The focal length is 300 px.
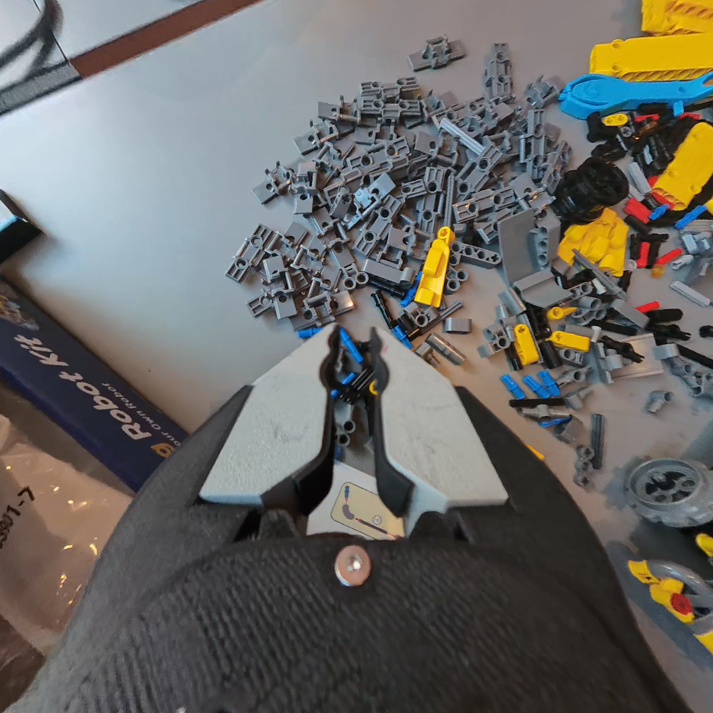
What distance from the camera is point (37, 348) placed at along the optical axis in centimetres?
13.6

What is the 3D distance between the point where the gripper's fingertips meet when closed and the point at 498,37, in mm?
232

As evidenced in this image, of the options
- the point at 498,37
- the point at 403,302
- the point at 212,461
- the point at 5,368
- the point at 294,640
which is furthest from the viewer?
the point at 498,37

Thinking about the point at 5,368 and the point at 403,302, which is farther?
the point at 403,302

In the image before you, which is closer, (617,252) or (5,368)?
(5,368)

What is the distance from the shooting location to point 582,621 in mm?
45

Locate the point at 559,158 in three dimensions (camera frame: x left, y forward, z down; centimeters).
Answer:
(-12.6, 18.5, -12.2)

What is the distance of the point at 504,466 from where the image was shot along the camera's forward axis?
0.230 ft

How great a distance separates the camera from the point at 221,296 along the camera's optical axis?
180 mm

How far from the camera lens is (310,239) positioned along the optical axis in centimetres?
18.5

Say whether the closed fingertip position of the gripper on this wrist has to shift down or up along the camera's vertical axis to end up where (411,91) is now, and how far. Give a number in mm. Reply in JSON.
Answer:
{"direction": "up", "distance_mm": 153}

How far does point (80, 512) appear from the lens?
4.25 inches

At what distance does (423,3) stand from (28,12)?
262 millimetres

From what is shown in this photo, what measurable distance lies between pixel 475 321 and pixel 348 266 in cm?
8.4

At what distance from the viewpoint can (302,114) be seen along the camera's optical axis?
19.5 cm

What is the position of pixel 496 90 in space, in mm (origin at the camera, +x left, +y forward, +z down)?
(-89, 191, -170)

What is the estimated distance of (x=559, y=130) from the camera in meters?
0.195

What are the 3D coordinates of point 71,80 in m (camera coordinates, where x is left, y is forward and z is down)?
(0.185, 0.194, -0.179)

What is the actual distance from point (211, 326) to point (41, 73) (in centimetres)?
20.3

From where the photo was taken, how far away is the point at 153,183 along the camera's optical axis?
0.613ft

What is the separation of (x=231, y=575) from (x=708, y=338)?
279 millimetres

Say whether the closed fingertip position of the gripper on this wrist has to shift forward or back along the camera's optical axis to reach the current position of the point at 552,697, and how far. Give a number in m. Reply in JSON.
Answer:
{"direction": "back", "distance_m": 0.115}

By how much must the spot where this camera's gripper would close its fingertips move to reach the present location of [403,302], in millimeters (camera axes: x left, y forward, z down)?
(-28, 26, -17)

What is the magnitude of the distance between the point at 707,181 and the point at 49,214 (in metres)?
0.411

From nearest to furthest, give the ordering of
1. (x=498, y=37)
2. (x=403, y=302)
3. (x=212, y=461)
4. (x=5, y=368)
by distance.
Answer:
(x=212, y=461) → (x=5, y=368) → (x=403, y=302) → (x=498, y=37)

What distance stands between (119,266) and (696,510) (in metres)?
0.328

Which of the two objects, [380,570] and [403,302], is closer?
[380,570]
